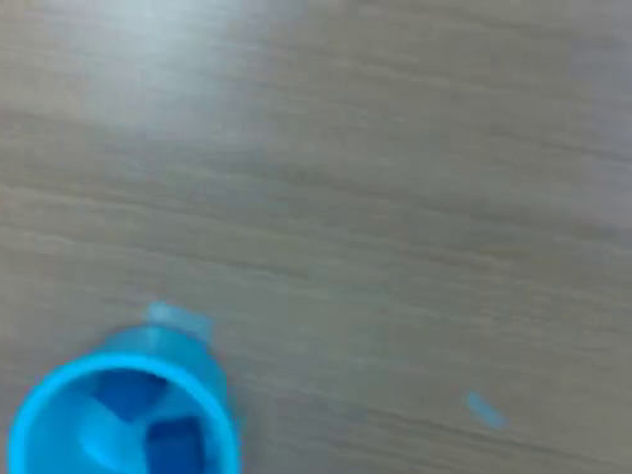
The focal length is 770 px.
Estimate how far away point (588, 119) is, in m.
0.353
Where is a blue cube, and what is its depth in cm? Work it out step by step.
Location: (174, 442)
Edges: (145, 456), (204, 447)
Size in pixels = sqrt((204 - 145)**2 + (456 - 447)**2) = 60 px
Actual size ~ 2.9 cm
Depth = focal length * actual size / size in pixels = 770 * 2.9 / 60 = 37.2 cm
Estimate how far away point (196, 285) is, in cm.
38.4
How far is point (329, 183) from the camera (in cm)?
36.6
